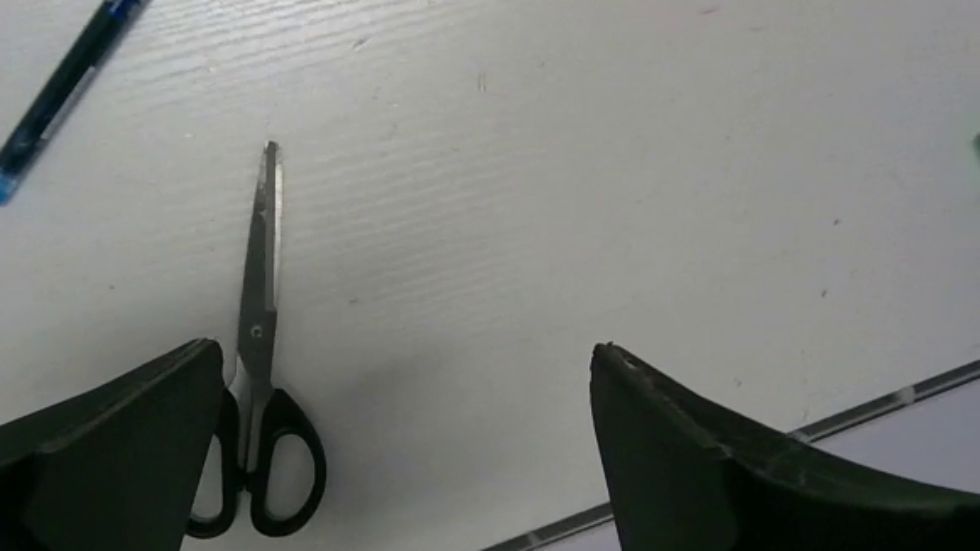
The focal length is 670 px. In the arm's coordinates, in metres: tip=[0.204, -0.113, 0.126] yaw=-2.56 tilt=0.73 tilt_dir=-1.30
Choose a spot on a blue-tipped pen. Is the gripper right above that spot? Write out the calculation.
Blue-tipped pen: pixel (93, 39)
Where the gripper would land: (336, 268)
Offset right in the image ≈ -0.080 m
Offset up in the image ≈ 0.082 m
Image right, in the arm's axes = (cos(yaw), sin(yaw)) = (cos(-2.56), sin(-2.56)) = (-0.836, -0.549)
Image up, in the arm's axes = (-sin(yaw), cos(yaw)) = (0.549, -0.836)
Move = offset right × image right + offset up × image up = -0.080 × (-0.836, -0.549) + 0.082 × (0.549, -0.836) = (0.112, -0.025) m
Goal = tip + move = (0.204, -0.113) + (0.112, -0.025) = (0.316, -0.138) m
Length of the move = √(0.112² + (-0.025)²) = 0.115 m
Lined up (within 0.02 m)? 0.115 ≥ 0.02, so no
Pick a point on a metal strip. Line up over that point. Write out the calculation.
Metal strip: pixel (575, 521)
Where the gripper would land: (336, 268)
Offset right in the image ≈ 0.111 m
Offset up in the image ≈ -0.127 m
Image right, in the arm's axes = (cos(yaw), sin(yaw)) = (cos(-2.56), sin(-2.56)) = (-0.836, -0.549)
Image up, in the arm's axes = (-sin(yaw), cos(yaw)) = (0.549, -0.836)
Move = offset right × image right + offset up × image up = 0.111 × (-0.836, -0.549) + (-0.127) × (0.549, -0.836) = (-0.163, 0.045) m
Goal = tip + move = (0.204, -0.113) + (-0.163, 0.045) = (0.041, -0.068) m
Length of the move = √((-0.163)² + 0.045²) = 0.169 m
Lined up before moving (within 0.02 m)? 0.169 ≥ 0.02, so no
